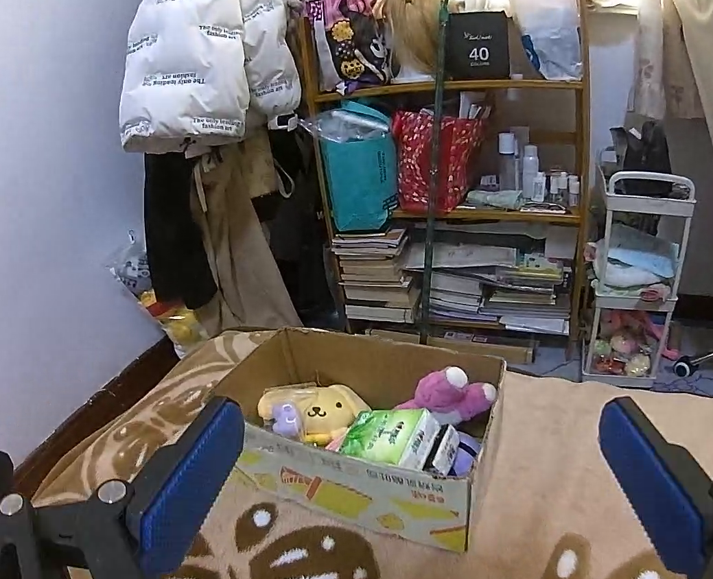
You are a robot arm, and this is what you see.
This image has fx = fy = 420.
**Question:** I'd like to know which is nearer the camera: the purple plush at (448, 390) or the yellow dog plush at (320, 409).
**Answer:** The purple plush.

**Question:** How far does the camera sit from the white cart at (637, 276)?
**Answer:** About 765 millimetres.

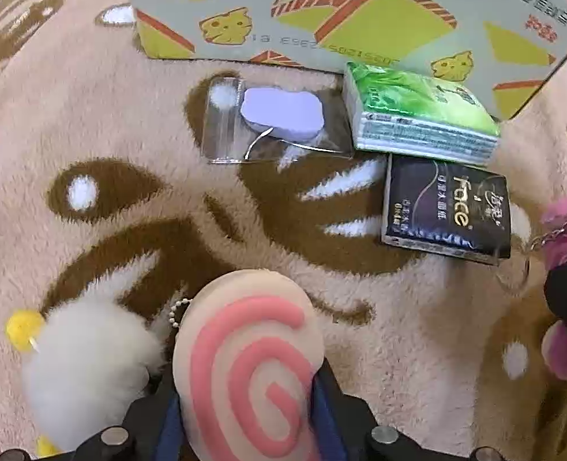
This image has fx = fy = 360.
**Question:** How far does the camera sit from the green tissue pack at (419, 113)?
**Answer:** About 147 millimetres.

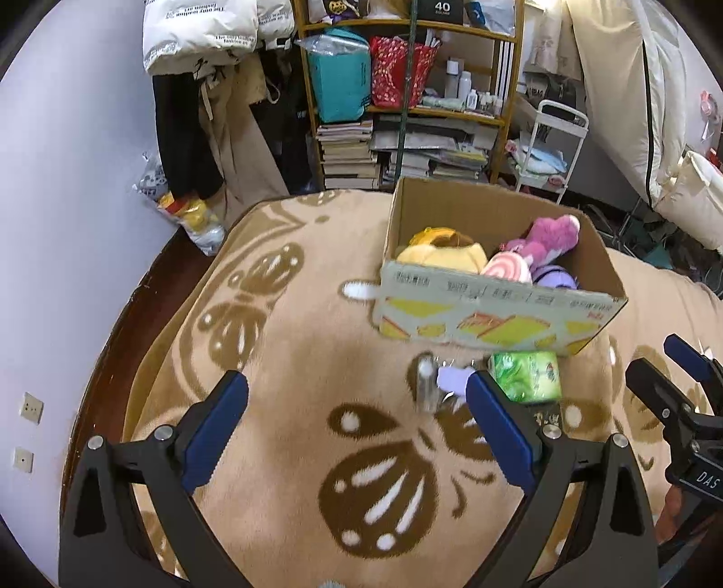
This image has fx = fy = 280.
**Question:** How far does the camera sit from the green tissue pack at (527, 376)?
**Answer:** About 222 millimetres.

